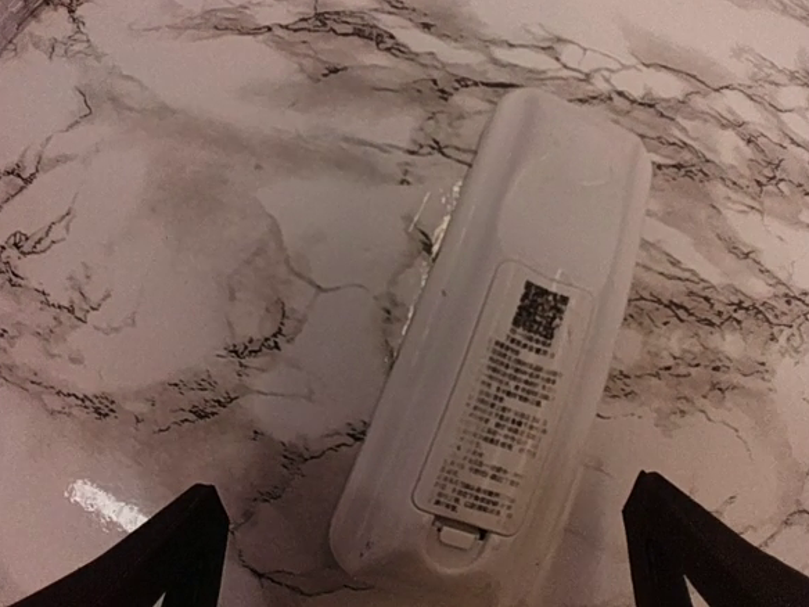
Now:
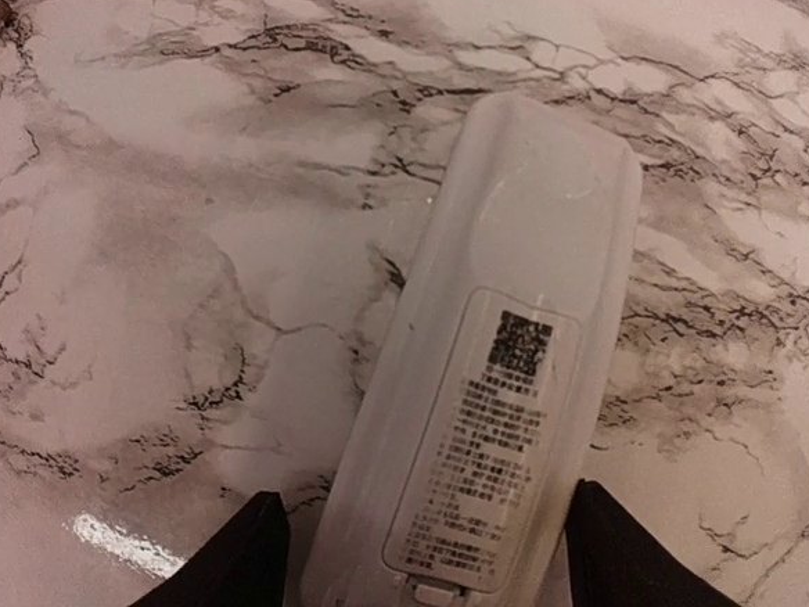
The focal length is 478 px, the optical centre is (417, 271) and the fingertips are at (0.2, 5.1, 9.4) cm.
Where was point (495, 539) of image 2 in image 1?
[513, 486]
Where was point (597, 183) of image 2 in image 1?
[611, 174]
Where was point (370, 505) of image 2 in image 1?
[403, 449]
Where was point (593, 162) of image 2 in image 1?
[608, 155]
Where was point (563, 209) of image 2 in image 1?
[580, 195]
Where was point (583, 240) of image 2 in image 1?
[600, 223]
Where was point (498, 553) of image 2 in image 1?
[515, 499]
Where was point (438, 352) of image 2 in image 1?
[468, 315]
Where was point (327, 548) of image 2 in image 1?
[360, 489]
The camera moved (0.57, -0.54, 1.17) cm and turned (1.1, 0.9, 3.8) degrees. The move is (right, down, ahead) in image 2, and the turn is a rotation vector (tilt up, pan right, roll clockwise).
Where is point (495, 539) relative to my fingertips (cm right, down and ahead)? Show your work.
Match in image 1: (513, 486)
Lens distortion: too large to triangulate
Estimated depth ~ 7.9 cm
Right of the camera ~ 1.4 cm
Down from the camera ~ 5.0 cm
Offset = (right, down, depth) - fingertips = (1.4, 5.0, 7.9) - (0.2, 5.1, 9.4) = (1.2, -0.1, -1.5) cm
Between the fingers? yes
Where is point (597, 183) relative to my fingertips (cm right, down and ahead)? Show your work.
Match in image 1: (611, 174)
Lens distortion: too large to triangulate
Estimated depth ~ 10.3 cm
Right of the camera ~ 4.1 cm
Down from the camera ~ -2.0 cm
Offset = (right, down, depth) - fingertips = (4.1, -2.0, 10.3) - (0.2, 5.1, 9.4) = (3.9, -7.1, 0.9) cm
Between the fingers? no
